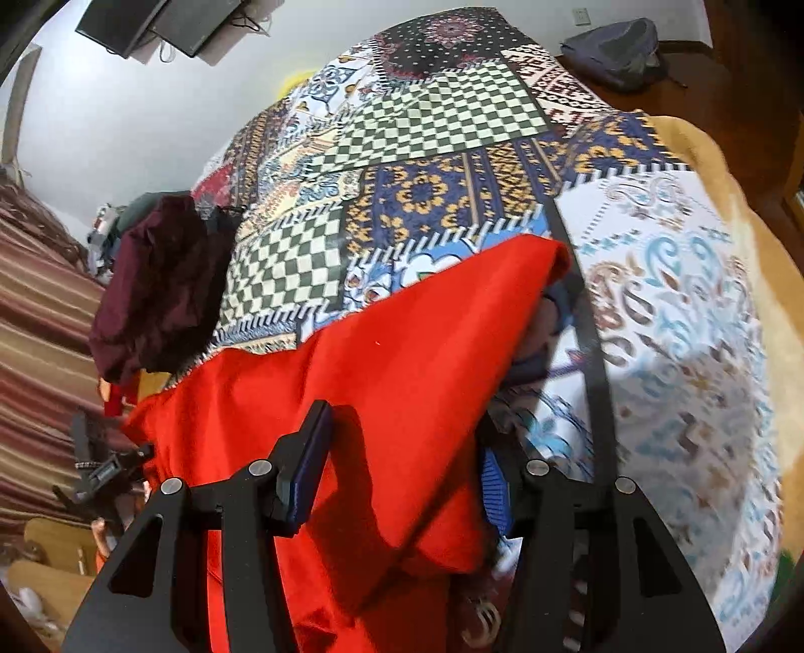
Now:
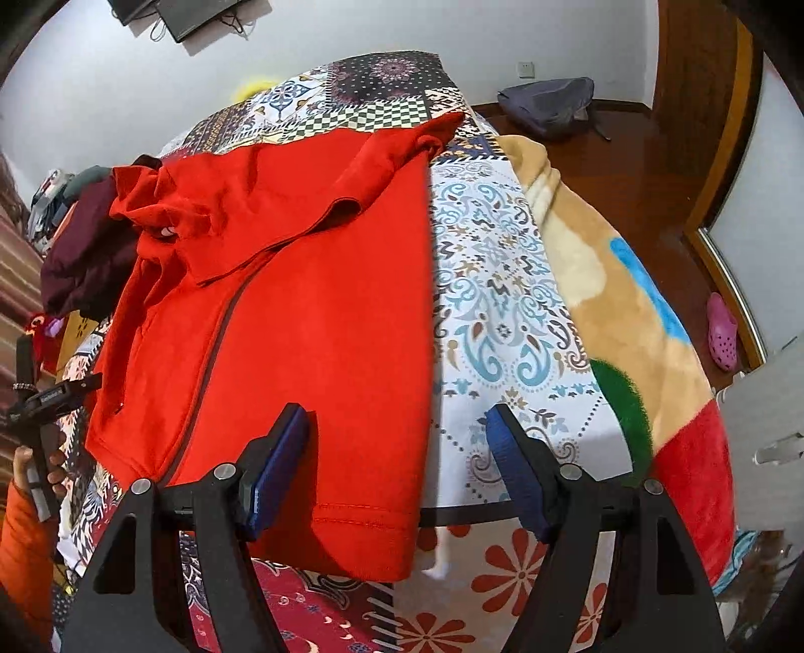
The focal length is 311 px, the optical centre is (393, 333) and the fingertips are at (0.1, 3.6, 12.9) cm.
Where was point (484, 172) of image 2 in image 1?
[680, 202]
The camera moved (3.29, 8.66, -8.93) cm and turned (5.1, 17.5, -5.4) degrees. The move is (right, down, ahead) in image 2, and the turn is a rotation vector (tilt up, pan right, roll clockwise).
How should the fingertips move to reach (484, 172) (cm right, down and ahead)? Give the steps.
Match in image 1: (680, 202)
Lens distortion: significant, but it mostly cancels in the depth
With the camera's turn undone = (680, 202) rotated by (-5.1, -17.5, 5.4) degrees = (542, 272)
Shift in y = 272 - 172 = 100 px
Pixels from centre = 272 - 333 = -61 px
Depth = (focal length * move down - pixels from centre * move ahead) / shift = (311 * 8.66 - (-61) * (-8.93)) / 100 = (2693.26 - 544.73) / 100 = 2148.53 / 100 = 21.5 cm
Right of the camera: about 7.1 cm
Down from the camera: about -12.8 cm
Offset = (right, down, depth) - fingertips = (7.1, -12.8, 21.5) - (0.1, 3.6, 12.9) = (7.0, -16.4, 8.6) cm
Between the fingers? no
